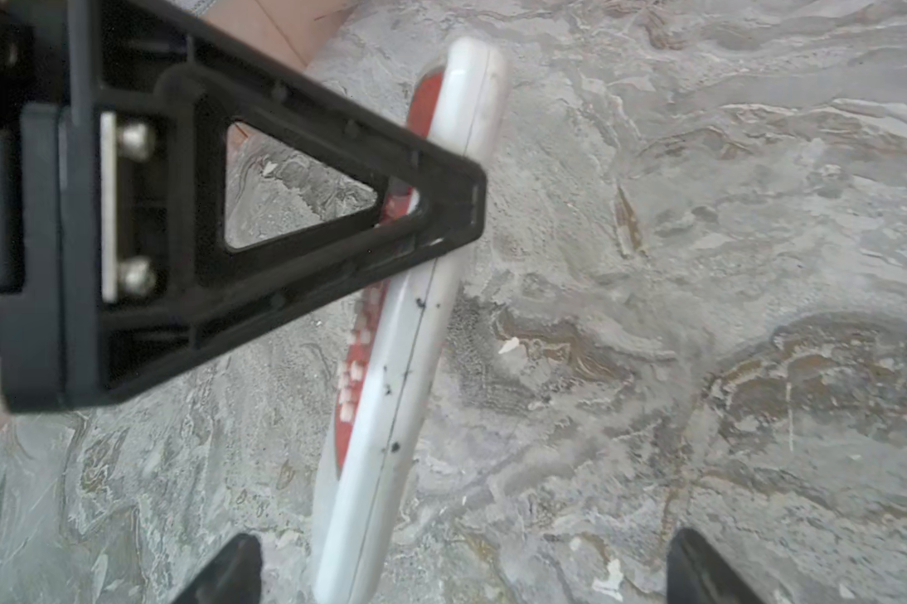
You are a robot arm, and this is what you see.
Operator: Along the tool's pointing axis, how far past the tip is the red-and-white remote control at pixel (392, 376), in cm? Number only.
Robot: 4.0
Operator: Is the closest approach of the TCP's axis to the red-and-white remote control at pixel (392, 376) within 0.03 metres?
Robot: yes
